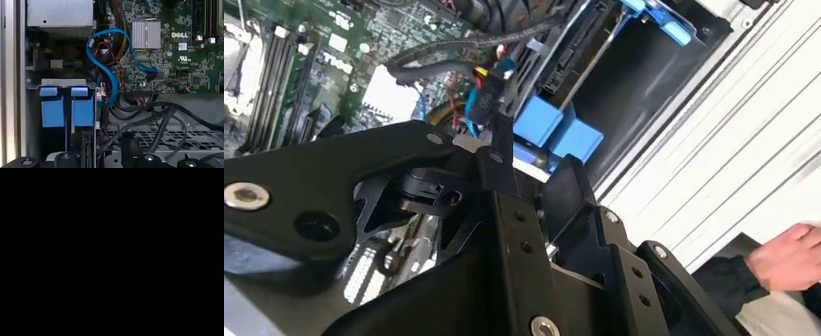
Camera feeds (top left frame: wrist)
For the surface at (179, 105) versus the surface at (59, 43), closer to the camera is the surface at (59, 43).
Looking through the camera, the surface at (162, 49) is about 0.371 m away.
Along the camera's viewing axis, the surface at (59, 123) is 0.226 m out.
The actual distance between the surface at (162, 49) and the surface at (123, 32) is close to 0.136 m.
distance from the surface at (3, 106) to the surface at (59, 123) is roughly 0.184 m
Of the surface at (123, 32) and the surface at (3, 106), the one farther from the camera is the surface at (3, 106).
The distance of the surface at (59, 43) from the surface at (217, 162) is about 0.247 m.
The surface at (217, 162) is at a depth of 0.259 m.
